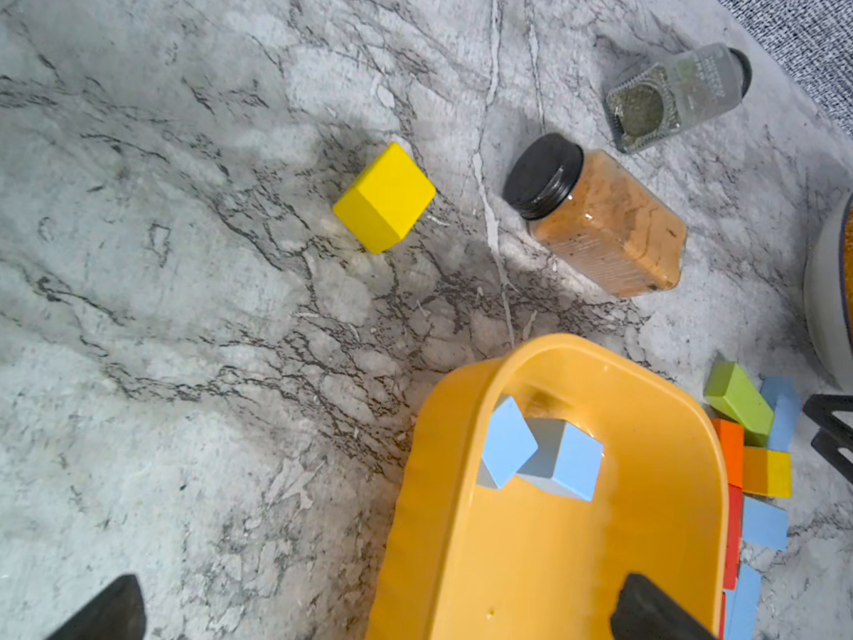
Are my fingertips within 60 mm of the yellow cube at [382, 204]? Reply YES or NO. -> NO
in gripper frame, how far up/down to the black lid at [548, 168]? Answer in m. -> The gripper should go 0.046 m up.
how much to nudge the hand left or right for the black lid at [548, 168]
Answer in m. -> About 0.089 m to the right.
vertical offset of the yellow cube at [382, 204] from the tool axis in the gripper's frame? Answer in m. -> Go 0.040 m up.
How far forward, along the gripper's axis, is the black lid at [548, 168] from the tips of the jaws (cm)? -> About 18.6 cm along the axis.
